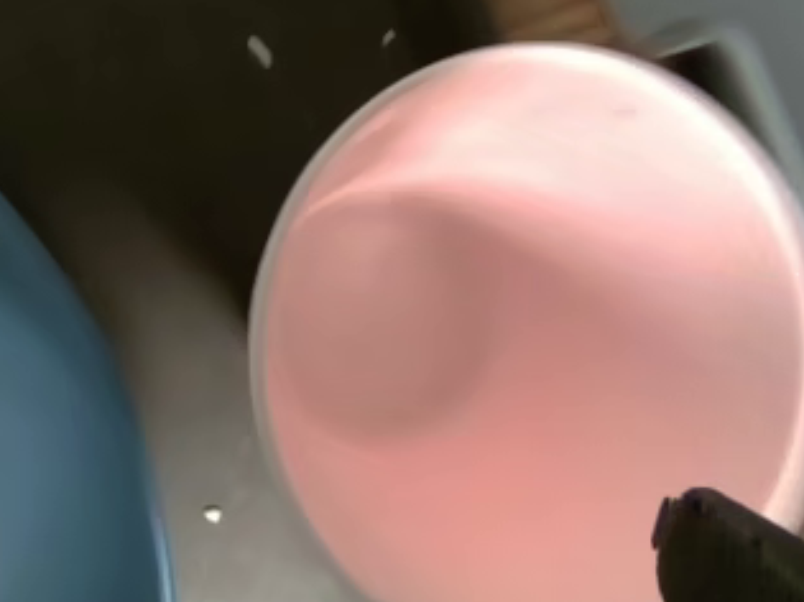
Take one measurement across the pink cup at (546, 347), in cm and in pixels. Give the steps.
Physical size ~ 7.3 cm
Endpoints: (333, 552), (756, 146)
Apparent size = sqrt((756 - 333)**2 + (552 - 146)**2) = 586 px
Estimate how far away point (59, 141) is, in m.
0.171
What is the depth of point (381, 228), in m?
0.167
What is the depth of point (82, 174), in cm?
17.2
